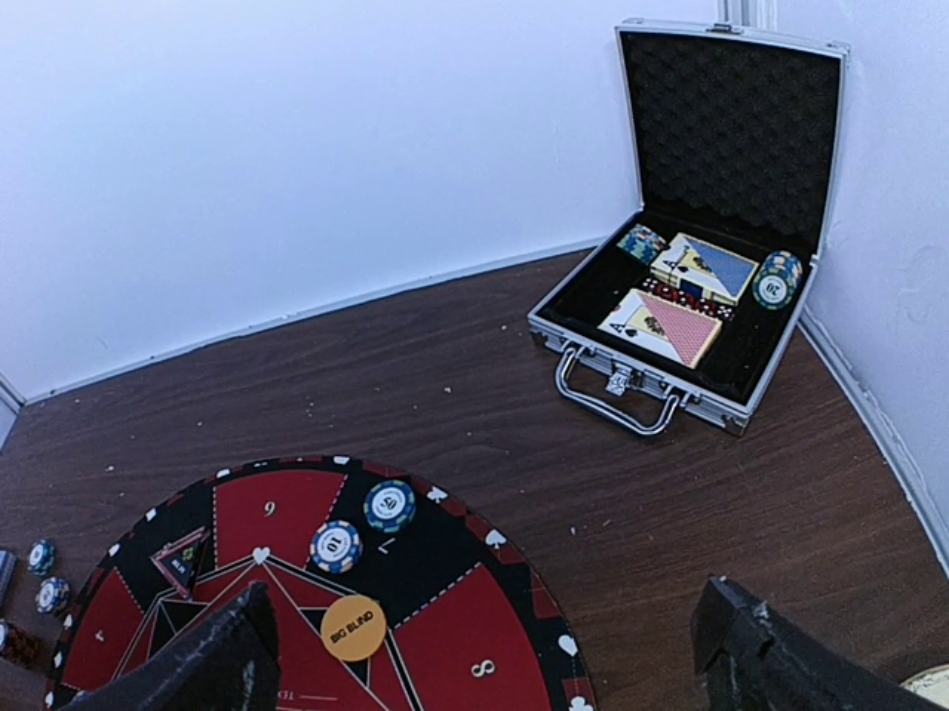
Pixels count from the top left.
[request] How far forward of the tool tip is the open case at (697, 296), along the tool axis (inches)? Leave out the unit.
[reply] 13.7
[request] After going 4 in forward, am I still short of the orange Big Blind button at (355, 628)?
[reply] Yes.
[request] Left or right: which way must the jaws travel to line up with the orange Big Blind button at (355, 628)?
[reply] left
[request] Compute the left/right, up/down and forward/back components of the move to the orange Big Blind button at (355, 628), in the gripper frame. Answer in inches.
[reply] 3.4 left, then 8.0 down, then 5.3 forward
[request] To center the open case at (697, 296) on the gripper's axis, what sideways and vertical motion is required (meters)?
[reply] 0.193 right, then 0.039 down
